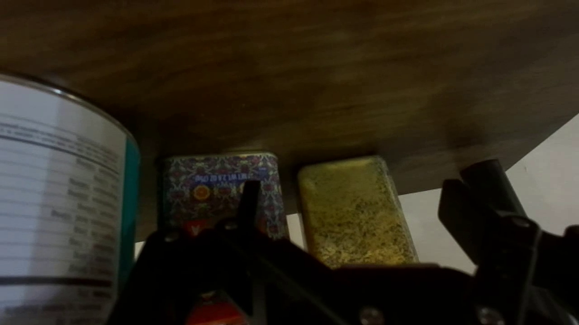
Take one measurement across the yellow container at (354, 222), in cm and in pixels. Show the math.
Physical size: about 5.6 cm
Edges: (303, 222), (401, 207)
Size in the image = sqrt((401 - 303)^2 + (222 - 207)^2) = 99 px
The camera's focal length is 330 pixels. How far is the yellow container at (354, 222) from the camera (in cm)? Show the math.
Distance from the camera = focal length * physical size / size in the image = 330 * 5.6 / 99 = 18.7 cm
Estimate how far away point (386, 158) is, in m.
0.217
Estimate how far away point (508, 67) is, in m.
0.152
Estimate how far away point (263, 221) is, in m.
0.158
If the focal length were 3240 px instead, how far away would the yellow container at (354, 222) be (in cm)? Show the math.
Distance from the camera = focal length * physical size / size in the image = 3240 * 5.6 / 99 = 183.3 cm
